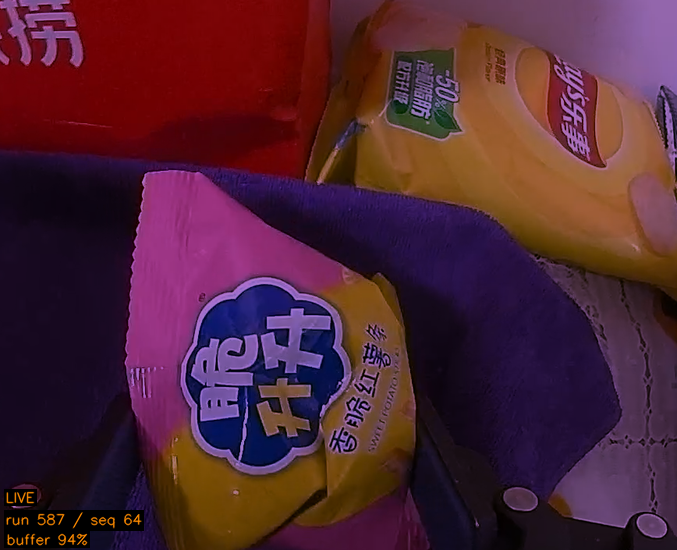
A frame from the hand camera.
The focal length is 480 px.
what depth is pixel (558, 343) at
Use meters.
0.144 m.
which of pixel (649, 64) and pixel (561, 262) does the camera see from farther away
Pixel (649, 64).
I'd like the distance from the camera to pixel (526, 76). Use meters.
0.182 m.
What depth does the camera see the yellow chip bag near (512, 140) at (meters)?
0.169 m.
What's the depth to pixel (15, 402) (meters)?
0.134 m.
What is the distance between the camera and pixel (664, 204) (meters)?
0.180 m.
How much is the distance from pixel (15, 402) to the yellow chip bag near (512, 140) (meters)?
0.204 m.
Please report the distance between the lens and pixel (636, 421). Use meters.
0.162 m.
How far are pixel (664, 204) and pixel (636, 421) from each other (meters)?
0.095 m.
